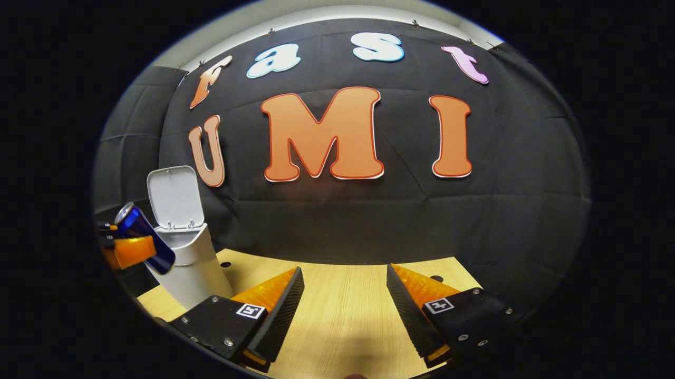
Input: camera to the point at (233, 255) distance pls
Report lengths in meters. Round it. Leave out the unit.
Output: 0.63
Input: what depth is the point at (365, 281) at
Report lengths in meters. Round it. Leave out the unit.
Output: 0.47
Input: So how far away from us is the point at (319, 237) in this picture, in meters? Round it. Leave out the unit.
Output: 0.55
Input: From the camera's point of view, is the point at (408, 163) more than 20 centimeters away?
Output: Yes
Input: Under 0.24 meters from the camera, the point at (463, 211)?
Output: No
